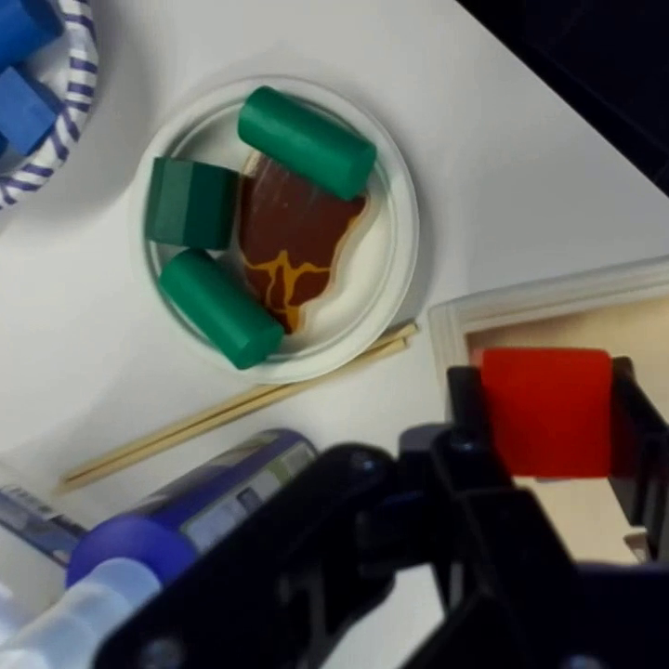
On the image's horizontal axis, does the red block located at x=549, y=384 fall left or right of the blue block located at x=20, y=105?
right
Estimate the width of the white plate located at x=351, y=312: is it below 10 inches? Yes or no?
yes
Assuming the white plate located at x=351, y=312 stays put, should the blue block located at x=20, y=105 be carried down or up in the picture to reach it?
down
Which way along the image's horizontal axis does the white plate located at x=351, y=312 need to go to meet the red block located at x=549, y=384? Reply with left or right.
right
Destination is the white plate located at x=351, y=312. Moving the red block located at x=549, y=384 there: closer to the camera or farther from the camera?
farther
